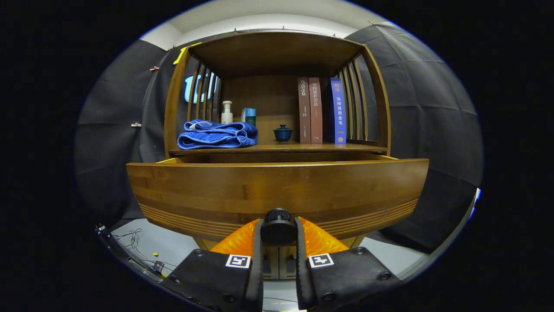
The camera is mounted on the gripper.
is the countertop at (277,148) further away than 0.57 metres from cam no
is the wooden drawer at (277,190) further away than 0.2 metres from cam no
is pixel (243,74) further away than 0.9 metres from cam no
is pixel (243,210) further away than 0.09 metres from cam yes
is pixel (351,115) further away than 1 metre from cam no
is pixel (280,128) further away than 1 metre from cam no
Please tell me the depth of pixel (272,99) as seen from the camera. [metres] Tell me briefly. From the lens, pixel (272,99) is about 0.558 metres away.
